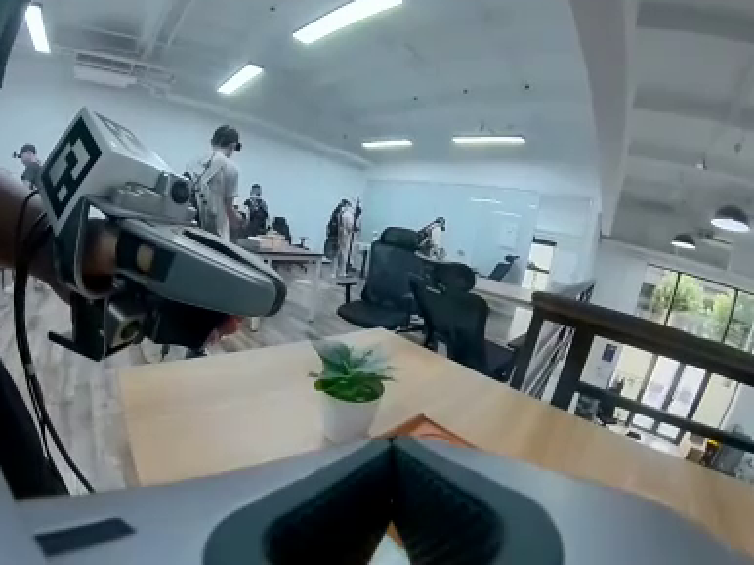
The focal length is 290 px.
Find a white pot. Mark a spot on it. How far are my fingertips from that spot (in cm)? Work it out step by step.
Where the fingertips would meet: pixel (372, 426), depth ≈ 10.7 cm
White pot: pixel (344, 421), depth ≈ 43.9 cm
Ahead = object depth - fingertip depth = 43.9 - 10.7 = 33.2 cm
Right of the fingertips ≈ -6.5 cm
Down from the fingertips ≈ 15.7 cm
Total distance = √(ahead² + right² + down²) = √(33.2² + (-6.5)² + 15.7²) = 37.3 cm
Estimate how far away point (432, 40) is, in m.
3.149
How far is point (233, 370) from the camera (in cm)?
61.6
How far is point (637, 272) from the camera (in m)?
5.322
